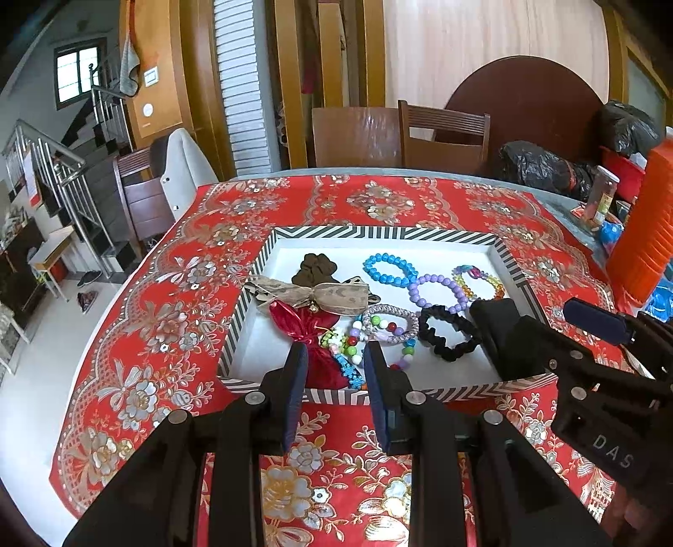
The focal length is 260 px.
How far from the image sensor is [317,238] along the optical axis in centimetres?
35.6

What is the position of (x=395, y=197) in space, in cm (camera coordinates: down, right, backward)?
(-17.2, 11.8, -49.2)

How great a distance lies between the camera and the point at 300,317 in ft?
0.802

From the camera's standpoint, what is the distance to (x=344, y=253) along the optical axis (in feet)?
1.161

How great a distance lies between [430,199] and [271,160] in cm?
87.9

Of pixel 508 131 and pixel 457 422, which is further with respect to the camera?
pixel 508 131

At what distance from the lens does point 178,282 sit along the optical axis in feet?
1.098

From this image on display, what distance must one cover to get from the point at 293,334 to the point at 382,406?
0.529ft

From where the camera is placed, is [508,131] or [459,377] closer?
[459,377]

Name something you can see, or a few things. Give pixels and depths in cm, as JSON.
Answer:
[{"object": "striped-rim white tray", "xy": [381, 234], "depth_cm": 34.5}, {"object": "beige ribbon bow", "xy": [337, 297], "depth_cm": 25.9}, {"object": "table", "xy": [177, 320], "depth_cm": 28.3}, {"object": "red satin pouch", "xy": [316, 333], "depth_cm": 23.9}]

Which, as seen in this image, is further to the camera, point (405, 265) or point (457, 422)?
point (405, 265)

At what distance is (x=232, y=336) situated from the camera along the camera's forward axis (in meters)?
0.226

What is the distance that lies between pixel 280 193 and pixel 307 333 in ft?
1.270

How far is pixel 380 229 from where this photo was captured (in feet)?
1.115

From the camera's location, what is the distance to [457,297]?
0.287 metres

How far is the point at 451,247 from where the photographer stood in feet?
1.134

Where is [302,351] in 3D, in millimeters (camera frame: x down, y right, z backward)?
(31, -15, -113)

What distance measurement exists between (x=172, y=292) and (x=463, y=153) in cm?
104.3
